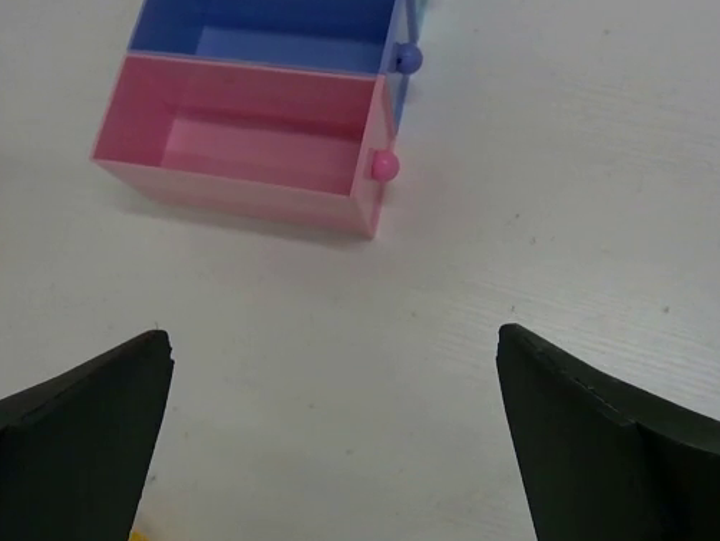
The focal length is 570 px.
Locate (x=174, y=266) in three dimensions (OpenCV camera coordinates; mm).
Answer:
(-127, -3, 386)

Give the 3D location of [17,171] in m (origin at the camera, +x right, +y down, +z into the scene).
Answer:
(-0.261, -0.076, 0.425)

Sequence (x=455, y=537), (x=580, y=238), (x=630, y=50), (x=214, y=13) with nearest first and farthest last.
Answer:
(x=455, y=537), (x=580, y=238), (x=630, y=50), (x=214, y=13)

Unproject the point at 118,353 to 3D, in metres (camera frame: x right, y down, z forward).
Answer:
(-0.052, 0.018, 0.122)

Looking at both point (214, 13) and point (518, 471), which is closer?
point (518, 471)

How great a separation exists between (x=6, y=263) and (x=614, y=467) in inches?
17.32

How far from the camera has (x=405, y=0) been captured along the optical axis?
0.329 m

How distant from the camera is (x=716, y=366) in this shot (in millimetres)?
321

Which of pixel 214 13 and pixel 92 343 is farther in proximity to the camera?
pixel 214 13

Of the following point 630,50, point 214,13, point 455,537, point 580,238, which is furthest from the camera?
point 214,13

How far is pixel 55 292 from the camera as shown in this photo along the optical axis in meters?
0.395

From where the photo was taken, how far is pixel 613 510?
0.085 m

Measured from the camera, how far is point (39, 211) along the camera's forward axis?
1.357 ft

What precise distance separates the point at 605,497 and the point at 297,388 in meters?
0.280

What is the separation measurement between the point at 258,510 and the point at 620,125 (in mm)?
329

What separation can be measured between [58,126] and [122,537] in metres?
0.398

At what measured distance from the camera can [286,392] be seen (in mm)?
354

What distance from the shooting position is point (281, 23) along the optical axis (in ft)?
1.325

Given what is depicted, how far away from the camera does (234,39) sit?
419mm

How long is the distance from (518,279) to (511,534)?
14.6 cm

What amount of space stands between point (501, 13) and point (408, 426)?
287mm

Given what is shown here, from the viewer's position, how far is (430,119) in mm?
384

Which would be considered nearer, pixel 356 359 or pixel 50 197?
pixel 356 359
